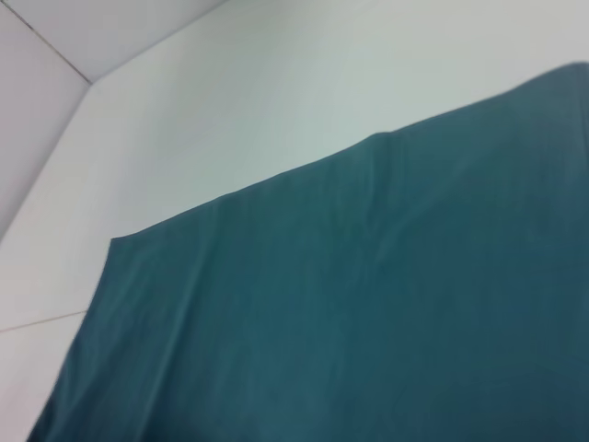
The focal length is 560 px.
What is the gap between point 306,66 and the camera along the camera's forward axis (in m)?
0.678

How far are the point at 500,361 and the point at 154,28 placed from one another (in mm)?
934

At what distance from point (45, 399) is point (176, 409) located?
0.214 meters

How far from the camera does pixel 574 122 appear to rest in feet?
1.276

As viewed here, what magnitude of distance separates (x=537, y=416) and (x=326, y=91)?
0.421 metres

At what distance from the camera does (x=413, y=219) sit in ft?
1.375

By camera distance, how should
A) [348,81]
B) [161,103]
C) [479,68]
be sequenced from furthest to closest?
[161,103]
[348,81]
[479,68]

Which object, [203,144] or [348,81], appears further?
[203,144]

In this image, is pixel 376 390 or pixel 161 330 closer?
pixel 376 390

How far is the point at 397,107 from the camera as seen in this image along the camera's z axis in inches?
20.58

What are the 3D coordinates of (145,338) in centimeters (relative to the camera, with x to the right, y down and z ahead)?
(-14.3, 10.7, 52.1)

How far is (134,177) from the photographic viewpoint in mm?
783

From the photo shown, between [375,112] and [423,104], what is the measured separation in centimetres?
5.4

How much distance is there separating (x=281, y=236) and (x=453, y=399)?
0.227 m

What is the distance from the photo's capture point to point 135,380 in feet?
1.613

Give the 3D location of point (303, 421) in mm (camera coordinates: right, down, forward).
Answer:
(2, 128, 363)

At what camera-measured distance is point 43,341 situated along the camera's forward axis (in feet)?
2.144

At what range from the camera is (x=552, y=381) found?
292 millimetres

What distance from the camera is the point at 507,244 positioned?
360mm

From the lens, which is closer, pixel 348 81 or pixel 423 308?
pixel 423 308

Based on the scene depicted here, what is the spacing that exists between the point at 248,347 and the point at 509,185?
227mm

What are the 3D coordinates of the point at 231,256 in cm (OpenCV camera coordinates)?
(-6.4, 3.1, 52.2)

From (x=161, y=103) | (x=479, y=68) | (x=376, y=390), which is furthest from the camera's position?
(x=161, y=103)
